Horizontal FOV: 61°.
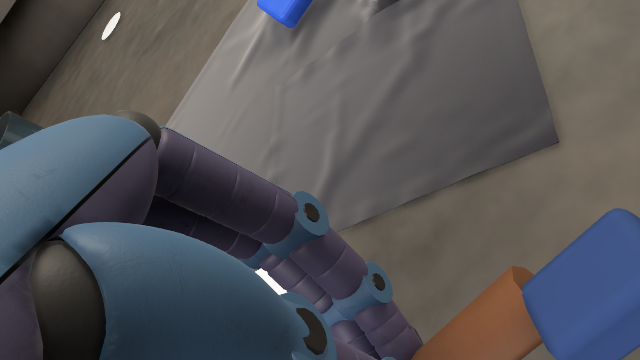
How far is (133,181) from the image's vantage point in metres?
0.109

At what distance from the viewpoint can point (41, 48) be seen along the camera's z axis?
148.4 cm

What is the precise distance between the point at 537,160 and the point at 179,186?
278mm

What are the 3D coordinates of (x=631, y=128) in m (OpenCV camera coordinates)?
(0.183, -0.030, 0.319)

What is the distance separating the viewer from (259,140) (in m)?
0.599

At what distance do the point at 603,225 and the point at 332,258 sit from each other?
0.242ft

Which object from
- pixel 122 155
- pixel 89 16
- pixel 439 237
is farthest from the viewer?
pixel 89 16

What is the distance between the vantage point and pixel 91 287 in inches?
3.24

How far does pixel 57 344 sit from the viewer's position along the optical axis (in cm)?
7.8

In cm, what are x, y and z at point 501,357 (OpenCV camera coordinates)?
(4.9, 4.8, 14.7)

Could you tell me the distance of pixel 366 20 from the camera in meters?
0.549

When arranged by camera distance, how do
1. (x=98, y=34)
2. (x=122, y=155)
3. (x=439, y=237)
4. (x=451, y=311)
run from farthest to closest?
1. (x=98, y=34)
2. (x=439, y=237)
3. (x=451, y=311)
4. (x=122, y=155)

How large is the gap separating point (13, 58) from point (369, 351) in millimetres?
1600

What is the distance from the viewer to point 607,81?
1.124 feet

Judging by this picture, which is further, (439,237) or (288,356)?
(439,237)

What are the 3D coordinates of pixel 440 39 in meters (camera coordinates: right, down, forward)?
(0.103, -0.120, 0.466)

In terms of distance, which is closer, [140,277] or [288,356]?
[140,277]

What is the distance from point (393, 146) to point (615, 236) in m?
0.326

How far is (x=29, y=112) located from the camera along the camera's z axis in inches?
59.12

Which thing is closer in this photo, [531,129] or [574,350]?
[574,350]

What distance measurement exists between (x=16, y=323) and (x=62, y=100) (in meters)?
1.373

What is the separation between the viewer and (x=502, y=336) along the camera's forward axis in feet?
0.474

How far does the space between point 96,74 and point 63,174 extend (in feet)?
3.951
